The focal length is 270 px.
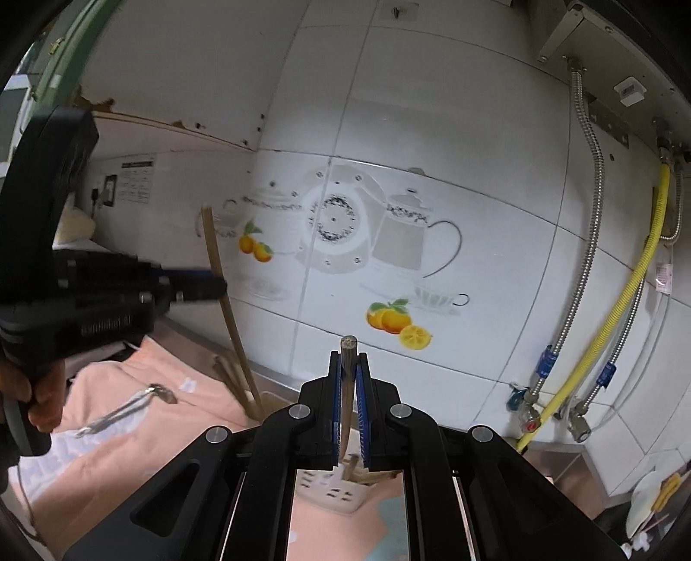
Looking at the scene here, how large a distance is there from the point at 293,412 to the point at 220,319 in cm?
43.4

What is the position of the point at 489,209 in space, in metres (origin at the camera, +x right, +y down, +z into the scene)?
(0.187, -0.110, 0.296)

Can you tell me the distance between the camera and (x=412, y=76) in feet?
0.887

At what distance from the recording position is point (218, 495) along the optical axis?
4.6cm

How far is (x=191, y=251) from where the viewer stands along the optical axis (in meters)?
0.434

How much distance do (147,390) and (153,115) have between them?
1.508 feet

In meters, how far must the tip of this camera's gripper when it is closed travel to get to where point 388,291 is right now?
0.242

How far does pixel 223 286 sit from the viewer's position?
0.543 ft

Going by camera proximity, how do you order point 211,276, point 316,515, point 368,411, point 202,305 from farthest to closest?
point 202,305
point 316,515
point 211,276
point 368,411

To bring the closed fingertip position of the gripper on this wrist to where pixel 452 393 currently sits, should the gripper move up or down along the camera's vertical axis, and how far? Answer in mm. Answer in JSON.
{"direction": "down", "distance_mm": 122}

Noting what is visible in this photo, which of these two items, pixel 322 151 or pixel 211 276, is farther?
pixel 322 151

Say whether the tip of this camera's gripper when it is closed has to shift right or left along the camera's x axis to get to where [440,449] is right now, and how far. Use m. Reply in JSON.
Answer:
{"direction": "right", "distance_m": 0.025}

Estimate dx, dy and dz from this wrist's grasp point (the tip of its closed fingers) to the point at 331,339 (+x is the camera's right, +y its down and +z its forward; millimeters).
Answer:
(-21, 34, 273)

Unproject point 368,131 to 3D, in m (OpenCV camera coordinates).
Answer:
(0.032, -0.218, 0.309)

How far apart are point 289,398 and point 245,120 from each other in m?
0.441

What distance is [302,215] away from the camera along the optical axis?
1.191ft

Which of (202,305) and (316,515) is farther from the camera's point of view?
(202,305)

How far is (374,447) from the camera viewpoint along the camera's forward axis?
0.067 m

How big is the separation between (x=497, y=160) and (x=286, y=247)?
32.4cm

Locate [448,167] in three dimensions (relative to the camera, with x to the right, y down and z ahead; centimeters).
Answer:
(13.3, -16.3, 29.7)

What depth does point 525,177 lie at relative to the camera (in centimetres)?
26.9

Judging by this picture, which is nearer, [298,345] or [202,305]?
[298,345]

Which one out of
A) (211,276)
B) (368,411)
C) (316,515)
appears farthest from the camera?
(316,515)

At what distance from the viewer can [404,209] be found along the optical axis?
12.85 inches

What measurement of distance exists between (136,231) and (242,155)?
1.149ft

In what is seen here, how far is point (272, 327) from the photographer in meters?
0.426

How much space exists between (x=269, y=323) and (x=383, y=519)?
378 mm
